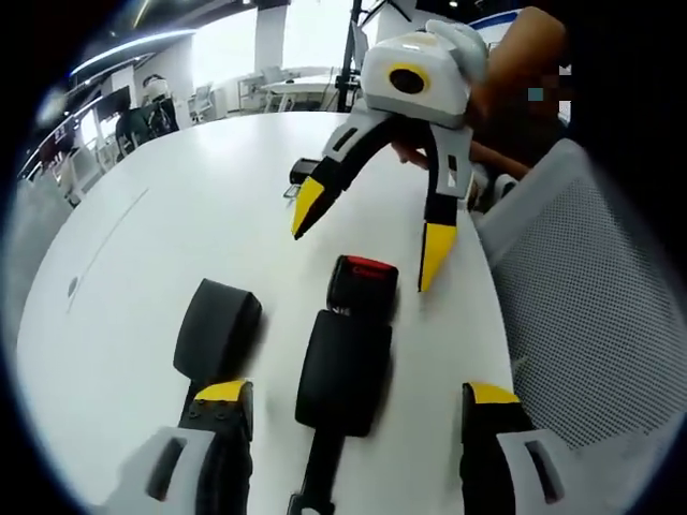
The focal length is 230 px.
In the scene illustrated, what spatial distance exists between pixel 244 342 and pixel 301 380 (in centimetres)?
5.4

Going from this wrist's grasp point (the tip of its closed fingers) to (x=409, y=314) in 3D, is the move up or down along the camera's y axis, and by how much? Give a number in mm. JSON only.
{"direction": "up", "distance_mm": 24}

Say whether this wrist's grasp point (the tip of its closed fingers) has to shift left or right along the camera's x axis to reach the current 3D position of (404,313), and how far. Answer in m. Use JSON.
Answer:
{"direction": "right", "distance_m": 0.037}

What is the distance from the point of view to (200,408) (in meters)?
0.06

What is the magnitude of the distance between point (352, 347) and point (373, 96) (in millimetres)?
175

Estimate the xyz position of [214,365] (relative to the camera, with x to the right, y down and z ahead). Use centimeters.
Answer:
(-9.0, 5.9, 11.7)

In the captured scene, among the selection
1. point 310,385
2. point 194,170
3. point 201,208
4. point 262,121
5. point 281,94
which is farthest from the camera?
point 281,94

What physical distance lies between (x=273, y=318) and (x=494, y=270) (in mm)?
253

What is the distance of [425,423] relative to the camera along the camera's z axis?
0.13 m

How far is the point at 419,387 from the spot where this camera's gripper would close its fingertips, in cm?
5.8

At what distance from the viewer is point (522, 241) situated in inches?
8.36

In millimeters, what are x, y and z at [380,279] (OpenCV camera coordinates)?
(18, 5, 163)

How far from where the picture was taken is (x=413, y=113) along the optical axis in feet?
0.44

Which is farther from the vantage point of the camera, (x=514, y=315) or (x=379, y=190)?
(x=379, y=190)

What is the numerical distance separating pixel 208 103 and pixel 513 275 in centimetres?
486.1

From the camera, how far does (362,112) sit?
157mm

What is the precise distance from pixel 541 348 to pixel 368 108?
0.27 meters

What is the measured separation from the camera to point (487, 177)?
2.356 ft

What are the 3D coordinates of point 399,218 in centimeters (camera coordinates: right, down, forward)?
(5.1, -6.3, 25.1)

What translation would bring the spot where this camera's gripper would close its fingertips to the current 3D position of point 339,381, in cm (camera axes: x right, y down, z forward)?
(-1.2, 0.3, 0.3)

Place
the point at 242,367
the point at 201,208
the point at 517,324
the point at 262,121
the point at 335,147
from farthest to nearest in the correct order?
the point at 262,121 > the point at 201,208 > the point at 517,324 > the point at 335,147 > the point at 242,367

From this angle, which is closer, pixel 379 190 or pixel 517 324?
pixel 517 324

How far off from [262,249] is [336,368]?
0.14 m

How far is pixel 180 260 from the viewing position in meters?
0.19

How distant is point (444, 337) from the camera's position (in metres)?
0.17

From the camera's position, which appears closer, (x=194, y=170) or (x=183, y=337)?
(x=183, y=337)

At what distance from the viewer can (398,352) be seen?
0.16 metres
